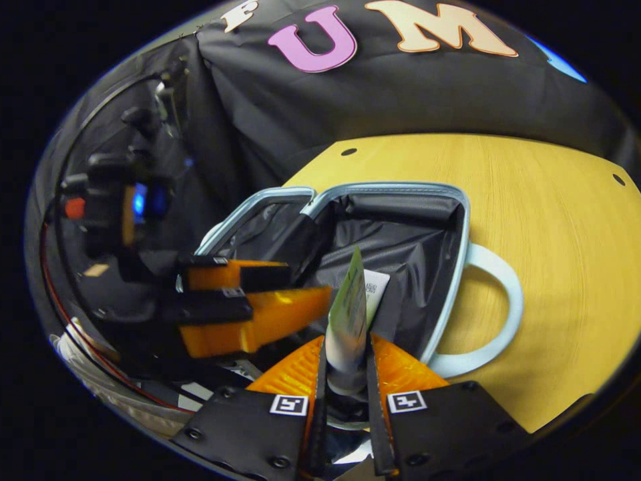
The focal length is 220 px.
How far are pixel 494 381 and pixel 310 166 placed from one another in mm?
750

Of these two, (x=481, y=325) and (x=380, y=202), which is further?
(x=380, y=202)

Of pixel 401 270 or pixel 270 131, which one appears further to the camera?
pixel 270 131

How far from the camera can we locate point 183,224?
66.4 cm

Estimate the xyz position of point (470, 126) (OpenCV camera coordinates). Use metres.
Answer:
(0.425, -0.391, 0.428)

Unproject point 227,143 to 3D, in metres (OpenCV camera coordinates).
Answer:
(-0.393, -0.449, 0.738)

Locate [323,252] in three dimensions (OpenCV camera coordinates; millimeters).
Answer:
(5, 23, 354)

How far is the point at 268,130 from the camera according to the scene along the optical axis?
75.3cm

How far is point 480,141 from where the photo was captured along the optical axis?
412 millimetres

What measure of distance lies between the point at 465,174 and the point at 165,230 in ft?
2.973

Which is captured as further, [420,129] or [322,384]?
[420,129]

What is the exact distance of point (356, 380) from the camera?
100 millimetres

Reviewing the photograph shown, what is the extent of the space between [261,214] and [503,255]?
0.495 m

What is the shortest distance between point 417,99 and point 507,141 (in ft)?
0.979

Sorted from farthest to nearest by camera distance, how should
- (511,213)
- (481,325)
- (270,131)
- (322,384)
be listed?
(270,131) → (511,213) → (481,325) → (322,384)

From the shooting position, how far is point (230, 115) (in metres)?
0.709

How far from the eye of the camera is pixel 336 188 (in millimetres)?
361

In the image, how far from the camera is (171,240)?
0.635 metres

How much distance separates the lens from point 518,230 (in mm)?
233

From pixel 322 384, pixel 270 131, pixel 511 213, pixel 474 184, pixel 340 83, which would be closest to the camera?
pixel 322 384

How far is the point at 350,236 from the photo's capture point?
0.370 m

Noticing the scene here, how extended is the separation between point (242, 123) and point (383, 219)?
0.787 m

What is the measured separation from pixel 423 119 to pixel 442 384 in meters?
0.704
